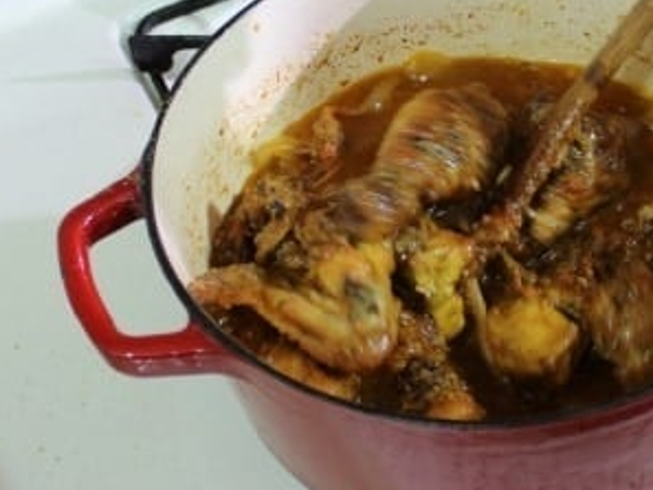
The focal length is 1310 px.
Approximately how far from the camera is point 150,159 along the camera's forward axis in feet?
2.18

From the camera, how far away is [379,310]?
2.24 ft

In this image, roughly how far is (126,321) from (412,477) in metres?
0.27

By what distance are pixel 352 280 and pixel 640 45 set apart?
23 cm

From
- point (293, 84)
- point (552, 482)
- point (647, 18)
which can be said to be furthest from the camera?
point (293, 84)

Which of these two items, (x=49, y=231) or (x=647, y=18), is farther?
(x=49, y=231)

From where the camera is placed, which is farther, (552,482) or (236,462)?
(236,462)

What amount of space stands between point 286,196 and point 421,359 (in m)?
0.15

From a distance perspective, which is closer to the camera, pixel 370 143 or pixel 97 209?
pixel 97 209

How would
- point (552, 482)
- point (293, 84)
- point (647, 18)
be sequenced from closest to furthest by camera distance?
point (552, 482) < point (647, 18) < point (293, 84)

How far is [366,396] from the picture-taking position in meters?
0.68

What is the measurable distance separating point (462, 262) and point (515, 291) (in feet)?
0.12

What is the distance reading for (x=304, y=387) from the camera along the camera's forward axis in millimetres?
575

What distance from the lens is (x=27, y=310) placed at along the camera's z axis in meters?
0.84

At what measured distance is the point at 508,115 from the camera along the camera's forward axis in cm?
82

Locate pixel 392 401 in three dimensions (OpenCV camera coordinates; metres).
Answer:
(0.03, 0.08, 0.68)

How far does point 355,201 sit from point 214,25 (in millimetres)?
287

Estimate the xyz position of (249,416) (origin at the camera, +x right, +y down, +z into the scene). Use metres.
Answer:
(-0.04, 0.09, 0.68)

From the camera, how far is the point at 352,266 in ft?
2.29

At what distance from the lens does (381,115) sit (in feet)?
2.84

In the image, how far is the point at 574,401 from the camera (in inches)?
26.6

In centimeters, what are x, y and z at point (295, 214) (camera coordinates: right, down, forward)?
(-2, -2, 76)

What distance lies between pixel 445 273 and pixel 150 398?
192mm
